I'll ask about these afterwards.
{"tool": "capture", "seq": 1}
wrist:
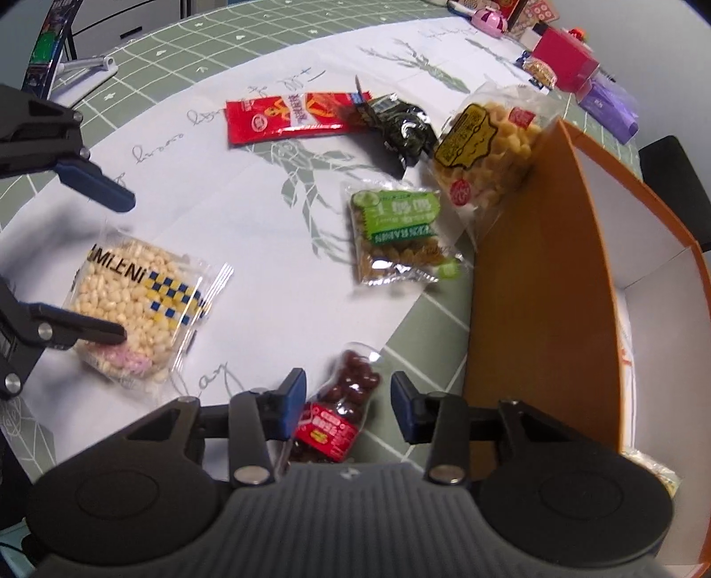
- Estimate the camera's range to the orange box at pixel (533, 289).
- 153 mm
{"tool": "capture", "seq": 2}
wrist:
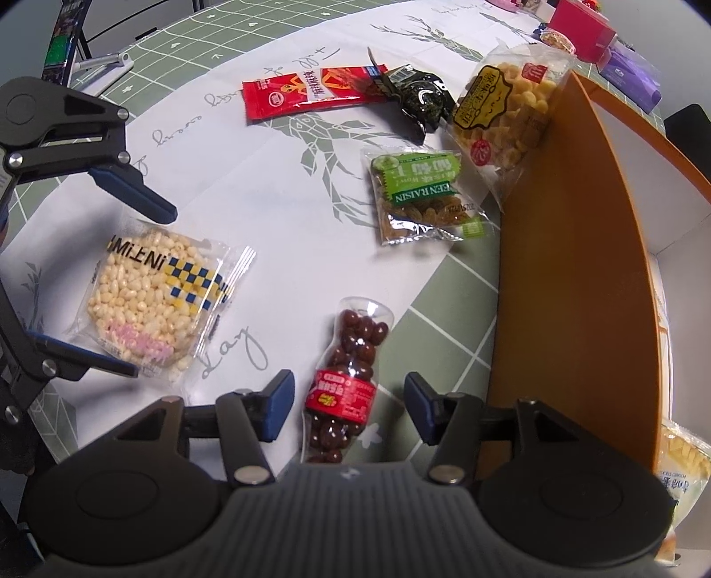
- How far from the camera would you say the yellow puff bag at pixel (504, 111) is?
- 175 mm
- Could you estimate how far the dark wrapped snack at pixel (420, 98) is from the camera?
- 228 mm
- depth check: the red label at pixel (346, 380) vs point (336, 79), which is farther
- Point (336, 79)
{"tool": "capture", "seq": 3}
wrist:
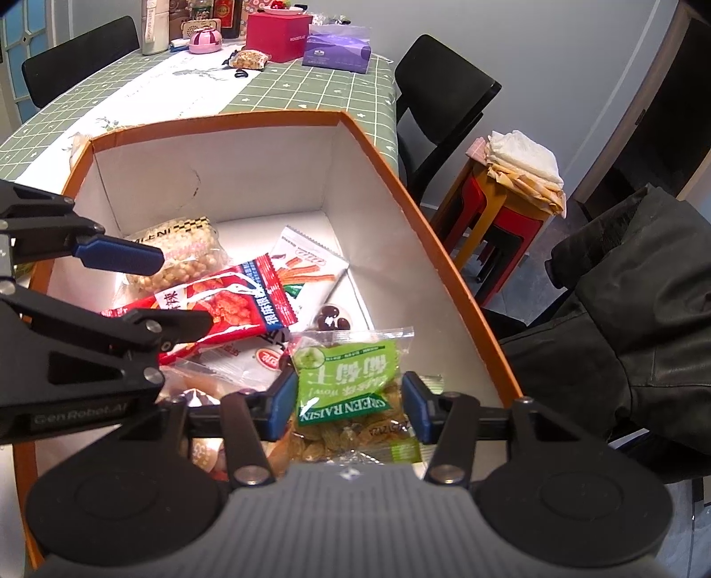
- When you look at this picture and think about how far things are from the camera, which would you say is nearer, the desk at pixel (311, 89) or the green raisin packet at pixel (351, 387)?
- The green raisin packet
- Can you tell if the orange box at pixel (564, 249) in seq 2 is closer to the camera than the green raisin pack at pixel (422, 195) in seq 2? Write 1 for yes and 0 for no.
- 1
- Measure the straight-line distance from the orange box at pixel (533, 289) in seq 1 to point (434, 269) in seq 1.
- 67 mm
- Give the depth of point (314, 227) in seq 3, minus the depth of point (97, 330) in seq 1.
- 197 mm
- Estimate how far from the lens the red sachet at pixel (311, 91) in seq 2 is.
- 240 mm
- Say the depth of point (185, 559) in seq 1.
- 30 mm
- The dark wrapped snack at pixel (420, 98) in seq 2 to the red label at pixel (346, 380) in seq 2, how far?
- 222 mm
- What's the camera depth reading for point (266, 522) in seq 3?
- 43 mm
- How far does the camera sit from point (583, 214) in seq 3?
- 2073 mm
